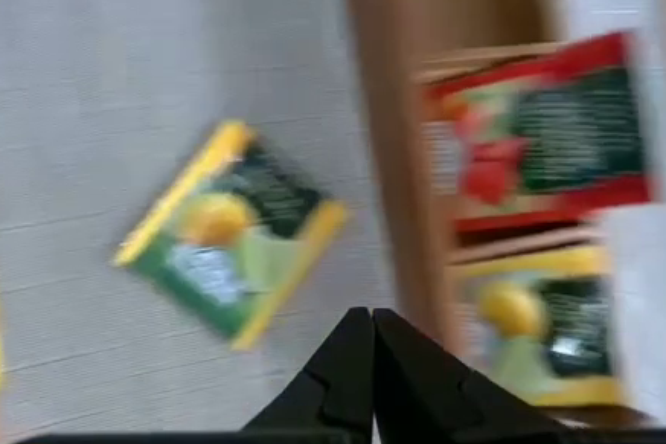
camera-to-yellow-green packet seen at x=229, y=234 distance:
21.6 cm
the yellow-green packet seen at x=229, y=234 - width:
7.0 cm
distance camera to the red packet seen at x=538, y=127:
19.6 cm
